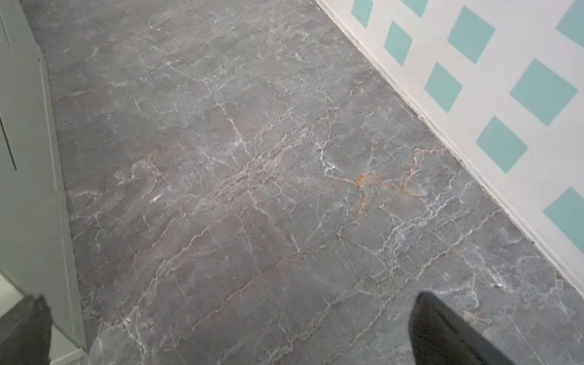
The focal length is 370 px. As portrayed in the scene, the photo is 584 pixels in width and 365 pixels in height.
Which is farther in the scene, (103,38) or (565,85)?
(103,38)

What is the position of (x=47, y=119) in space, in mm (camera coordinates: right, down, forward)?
(-158, -37, 212)

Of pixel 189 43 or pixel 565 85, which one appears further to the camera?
pixel 189 43

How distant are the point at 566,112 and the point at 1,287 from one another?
0.30m

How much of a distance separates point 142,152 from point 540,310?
0.23m

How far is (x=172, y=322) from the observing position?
0.19 metres

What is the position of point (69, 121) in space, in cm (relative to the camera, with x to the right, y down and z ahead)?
(-16.0, -3.9, 23.8)

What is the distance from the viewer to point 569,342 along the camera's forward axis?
21.8cm

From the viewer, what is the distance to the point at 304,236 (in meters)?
0.22

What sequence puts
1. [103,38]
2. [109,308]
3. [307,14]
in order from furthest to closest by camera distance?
[307,14] → [103,38] → [109,308]

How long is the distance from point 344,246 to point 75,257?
148mm

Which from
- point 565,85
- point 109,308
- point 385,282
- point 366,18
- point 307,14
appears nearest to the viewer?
point 109,308

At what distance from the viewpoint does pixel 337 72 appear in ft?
1.00

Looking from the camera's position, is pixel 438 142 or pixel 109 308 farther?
pixel 438 142

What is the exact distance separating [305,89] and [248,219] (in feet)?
0.38

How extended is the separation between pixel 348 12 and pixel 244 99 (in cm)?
20.1

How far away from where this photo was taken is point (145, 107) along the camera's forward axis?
10.02 inches

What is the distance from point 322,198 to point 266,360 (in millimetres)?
90

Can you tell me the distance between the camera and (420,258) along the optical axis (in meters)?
0.23

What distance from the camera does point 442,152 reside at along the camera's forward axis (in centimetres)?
27.3

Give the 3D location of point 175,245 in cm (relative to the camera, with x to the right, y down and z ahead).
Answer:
(-6.6, 3.2, 20.6)

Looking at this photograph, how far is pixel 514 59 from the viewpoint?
0.27m

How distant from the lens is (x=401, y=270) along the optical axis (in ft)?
0.73
